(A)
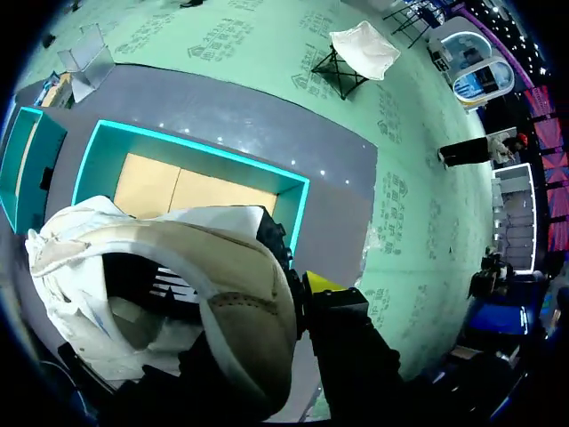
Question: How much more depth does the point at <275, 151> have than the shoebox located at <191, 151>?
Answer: 3.3 feet

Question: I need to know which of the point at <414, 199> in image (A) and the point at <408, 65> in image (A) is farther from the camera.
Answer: the point at <408, 65> in image (A)

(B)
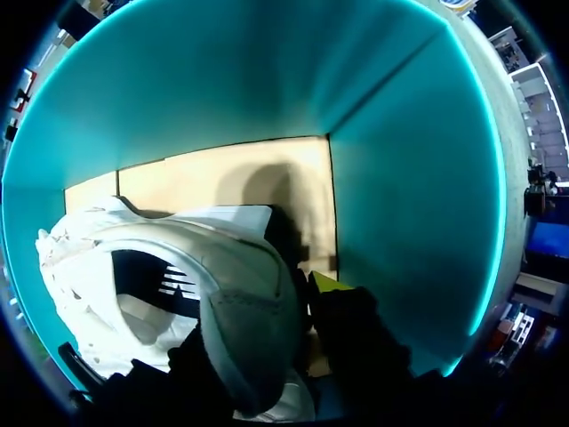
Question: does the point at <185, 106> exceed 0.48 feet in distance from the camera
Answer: no

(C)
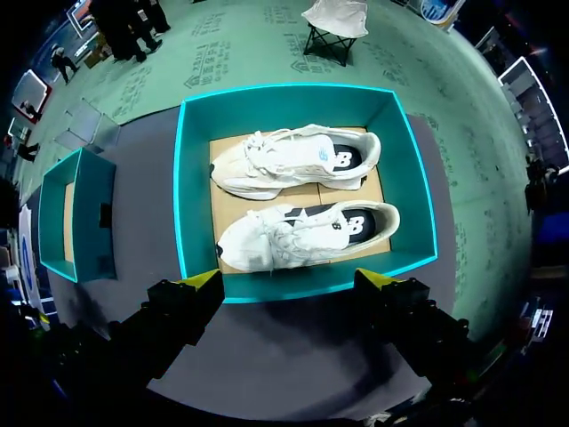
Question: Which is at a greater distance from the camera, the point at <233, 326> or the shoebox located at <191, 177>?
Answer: the point at <233, 326>

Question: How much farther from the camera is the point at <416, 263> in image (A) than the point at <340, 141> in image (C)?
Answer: 4.6 feet

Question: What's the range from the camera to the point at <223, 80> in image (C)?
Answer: 4.2 feet

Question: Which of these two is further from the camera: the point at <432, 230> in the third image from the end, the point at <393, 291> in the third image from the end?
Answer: the point at <432, 230> in the third image from the end

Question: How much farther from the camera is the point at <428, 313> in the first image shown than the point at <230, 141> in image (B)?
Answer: 5.6 feet

